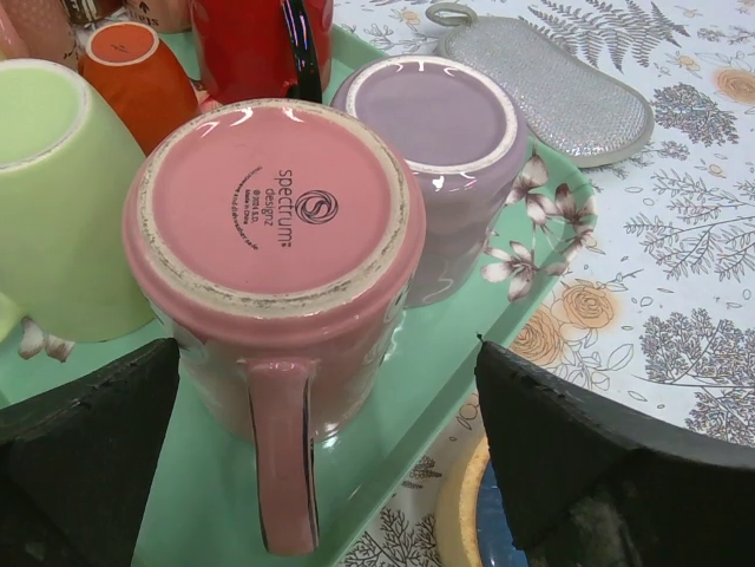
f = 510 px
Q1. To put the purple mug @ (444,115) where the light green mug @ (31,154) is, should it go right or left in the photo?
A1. left

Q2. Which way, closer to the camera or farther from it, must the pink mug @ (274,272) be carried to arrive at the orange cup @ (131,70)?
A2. farther

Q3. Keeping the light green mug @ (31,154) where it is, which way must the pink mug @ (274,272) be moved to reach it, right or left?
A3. left

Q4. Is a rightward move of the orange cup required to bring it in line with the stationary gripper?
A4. Yes

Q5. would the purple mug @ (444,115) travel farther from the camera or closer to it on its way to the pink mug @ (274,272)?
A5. closer

